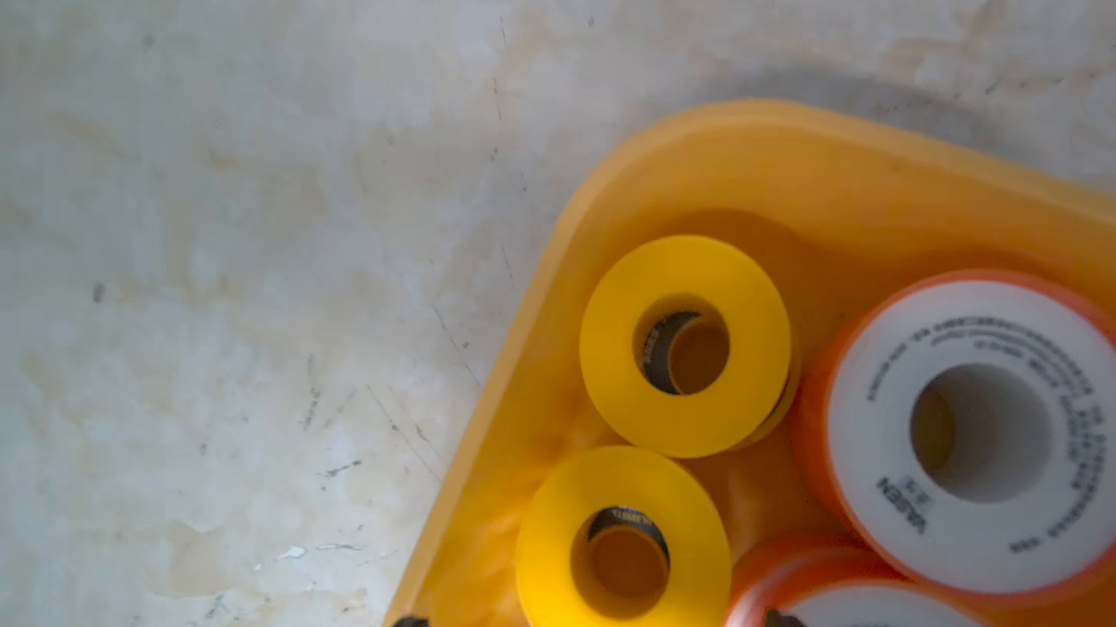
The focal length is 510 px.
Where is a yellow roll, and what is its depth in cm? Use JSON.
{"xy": [621, 522], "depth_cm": 14.2}
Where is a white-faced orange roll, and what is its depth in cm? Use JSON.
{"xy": [978, 436], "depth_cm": 14.6}
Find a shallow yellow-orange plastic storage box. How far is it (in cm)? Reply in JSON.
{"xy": [856, 206], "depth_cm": 13.7}
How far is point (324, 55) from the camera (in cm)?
24.0
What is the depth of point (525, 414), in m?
0.144
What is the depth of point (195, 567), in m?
0.216
